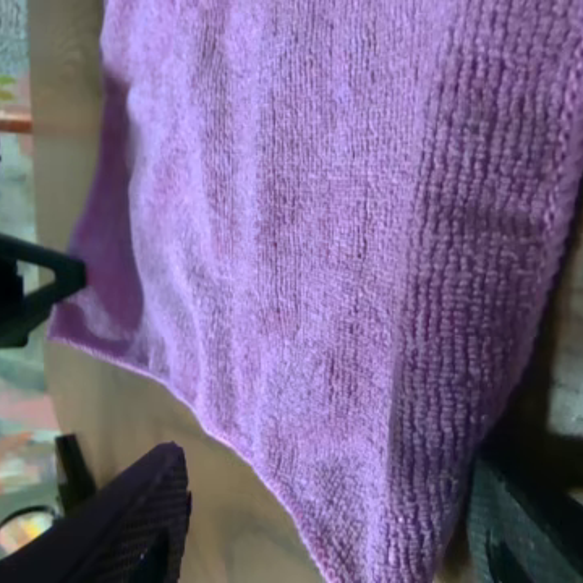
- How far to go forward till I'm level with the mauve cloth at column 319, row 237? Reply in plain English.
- 5.3 cm along the approach axis.
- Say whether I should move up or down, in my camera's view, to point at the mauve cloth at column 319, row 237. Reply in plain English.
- Up, as the camera sees it.
